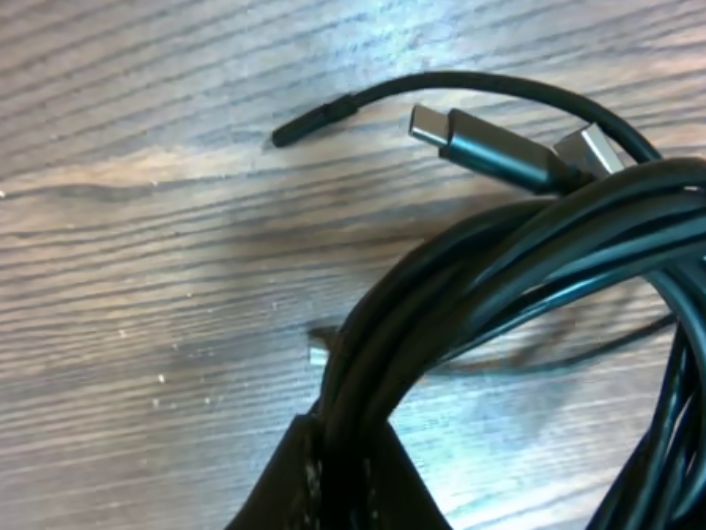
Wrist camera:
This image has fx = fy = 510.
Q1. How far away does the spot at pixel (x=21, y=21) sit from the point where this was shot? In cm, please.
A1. Approx. 16.8 cm.

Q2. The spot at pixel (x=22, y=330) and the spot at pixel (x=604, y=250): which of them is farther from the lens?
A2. The spot at pixel (x=22, y=330).

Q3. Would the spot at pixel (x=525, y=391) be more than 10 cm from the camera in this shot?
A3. Yes.

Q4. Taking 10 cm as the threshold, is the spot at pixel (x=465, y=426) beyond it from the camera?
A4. Yes.

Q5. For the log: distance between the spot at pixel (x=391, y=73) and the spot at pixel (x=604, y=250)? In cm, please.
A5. Approx. 10.6 cm.

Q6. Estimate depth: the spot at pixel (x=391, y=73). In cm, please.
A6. Approx. 17.4 cm.

